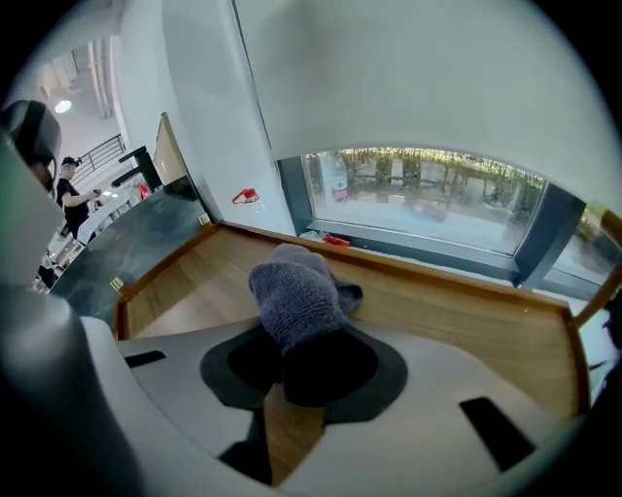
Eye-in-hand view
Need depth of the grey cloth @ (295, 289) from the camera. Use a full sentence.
Looking through the camera, the grey cloth @ (295, 289) is about 8.5 centimeters away.

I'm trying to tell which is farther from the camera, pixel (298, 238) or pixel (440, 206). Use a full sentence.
Between pixel (298, 238) and pixel (440, 206), the greater distance from the camera belongs to pixel (440, 206).

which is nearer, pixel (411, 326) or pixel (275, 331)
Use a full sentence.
Comparing pixel (411, 326) with pixel (275, 331), the nearer to the camera is pixel (275, 331).

